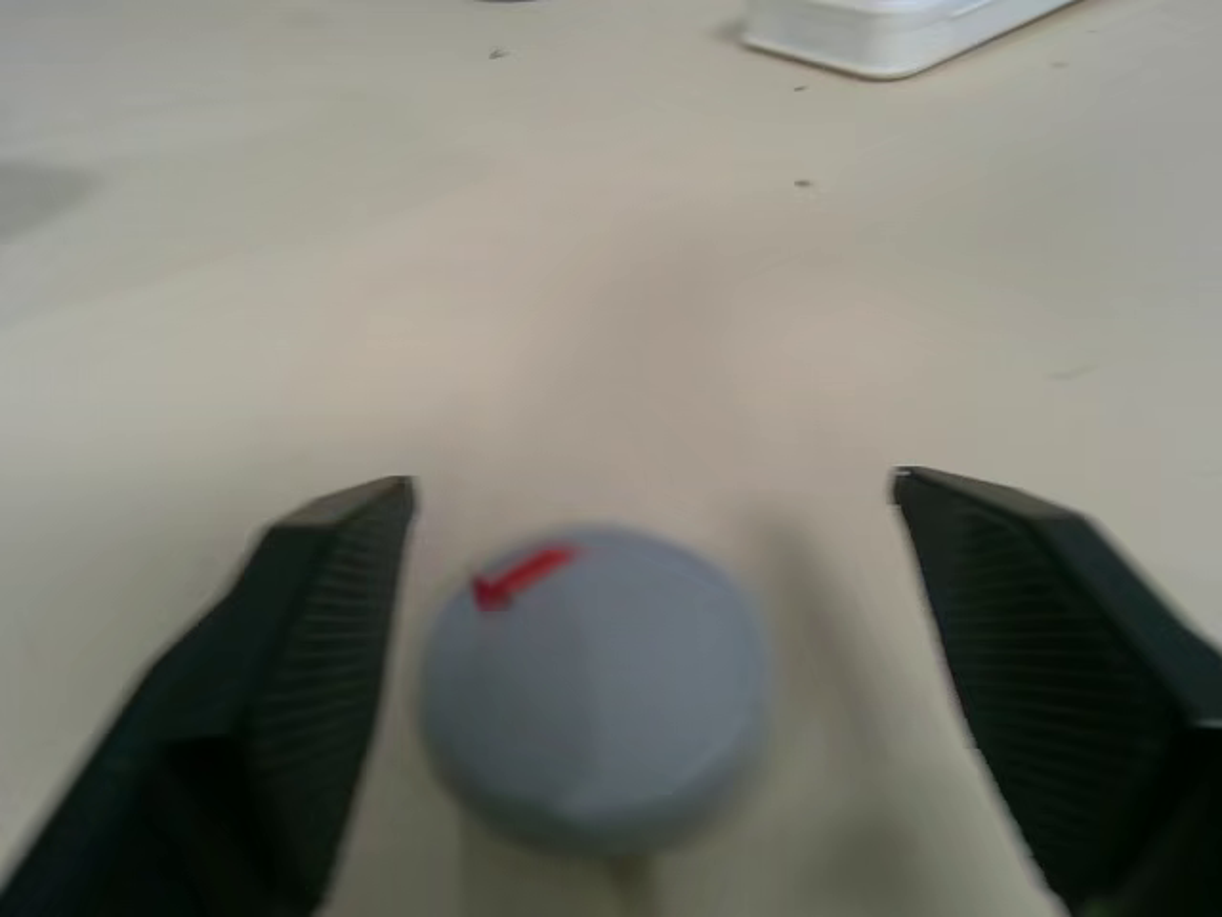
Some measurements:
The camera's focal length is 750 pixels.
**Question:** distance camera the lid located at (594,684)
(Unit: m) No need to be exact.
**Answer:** 0.09 metres

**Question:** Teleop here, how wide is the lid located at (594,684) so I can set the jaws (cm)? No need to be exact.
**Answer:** 4 centimetres

